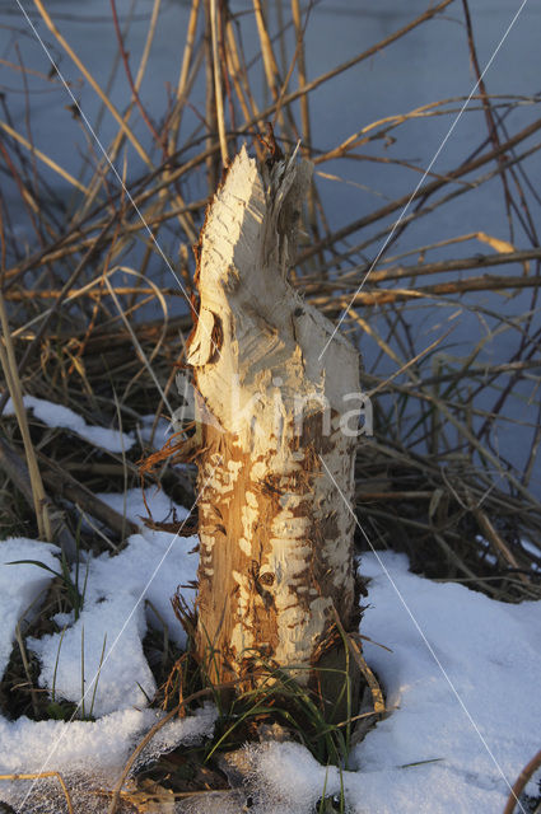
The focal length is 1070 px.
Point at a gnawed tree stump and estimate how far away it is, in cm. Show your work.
Pixel: (270, 441)
Edge pixels: (243, 148), (297, 678)
Apparent span = sqrt((297 - 243)**2 + (678 - 148)**2) = 533 px
True span ~ 46.0 cm
Distance = focal length * true span / apparent span = 1070 * 46.0 / 533 = 92.3 cm
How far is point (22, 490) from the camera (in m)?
1.233
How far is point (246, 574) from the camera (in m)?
0.951
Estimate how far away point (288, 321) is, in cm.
89.4
